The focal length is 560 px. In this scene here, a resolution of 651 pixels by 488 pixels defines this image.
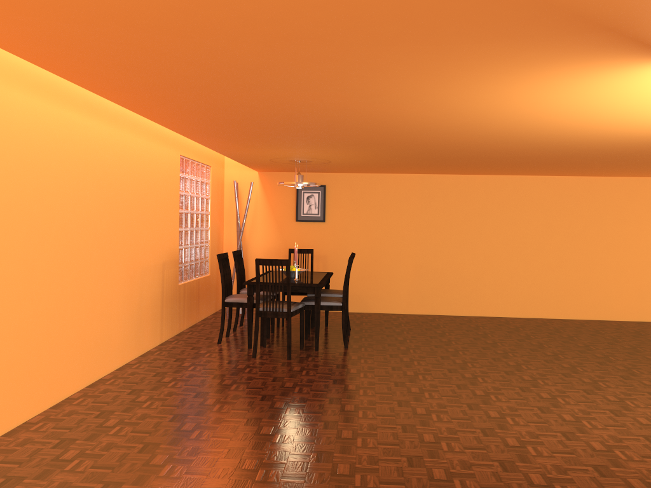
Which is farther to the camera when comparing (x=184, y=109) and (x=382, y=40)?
(x=184, y=109)

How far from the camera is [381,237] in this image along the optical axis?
22.7 feet

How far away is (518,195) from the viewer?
6.77m

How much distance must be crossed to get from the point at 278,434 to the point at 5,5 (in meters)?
2.20

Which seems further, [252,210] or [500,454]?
[252,210]

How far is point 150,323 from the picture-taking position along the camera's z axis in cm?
473

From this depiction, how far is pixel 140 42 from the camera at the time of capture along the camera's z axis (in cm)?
199

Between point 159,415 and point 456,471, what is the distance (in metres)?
1.64

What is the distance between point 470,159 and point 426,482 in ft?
11.4

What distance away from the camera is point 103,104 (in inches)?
150

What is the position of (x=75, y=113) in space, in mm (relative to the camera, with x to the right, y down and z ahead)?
(-1526, -799, 3448)

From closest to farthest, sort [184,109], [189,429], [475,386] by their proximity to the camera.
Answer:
[189,429], [184,109], [475,386]

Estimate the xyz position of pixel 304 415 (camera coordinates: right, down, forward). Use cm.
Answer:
(-12, 97, 319)

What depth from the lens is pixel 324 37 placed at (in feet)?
6.23

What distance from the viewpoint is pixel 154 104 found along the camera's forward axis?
3.05 m

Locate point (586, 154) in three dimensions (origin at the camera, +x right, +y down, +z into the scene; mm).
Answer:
(2197, -752, 4747)

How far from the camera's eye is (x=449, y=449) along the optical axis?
2747mm

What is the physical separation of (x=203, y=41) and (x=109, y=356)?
2.74 meters

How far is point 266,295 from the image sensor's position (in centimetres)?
452

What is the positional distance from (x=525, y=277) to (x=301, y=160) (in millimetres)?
3155

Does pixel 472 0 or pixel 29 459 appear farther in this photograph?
pixel 29 459

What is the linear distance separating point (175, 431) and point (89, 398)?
83cm

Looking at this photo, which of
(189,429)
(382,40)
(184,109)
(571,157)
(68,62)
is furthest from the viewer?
(571,157)
